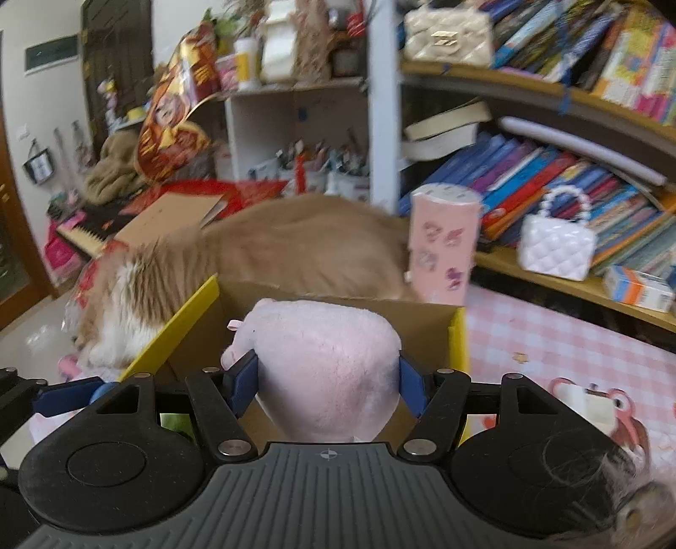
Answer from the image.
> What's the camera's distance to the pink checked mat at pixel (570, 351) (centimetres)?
33.0 centimetres
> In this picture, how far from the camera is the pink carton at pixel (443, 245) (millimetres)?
356 millimetres
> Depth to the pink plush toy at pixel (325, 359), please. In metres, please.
0.119 metres
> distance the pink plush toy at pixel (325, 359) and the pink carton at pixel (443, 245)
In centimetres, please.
28.4 centimetres
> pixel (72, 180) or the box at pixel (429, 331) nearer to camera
The box at pixel (429, 331)
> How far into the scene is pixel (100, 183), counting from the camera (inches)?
32.6 inches
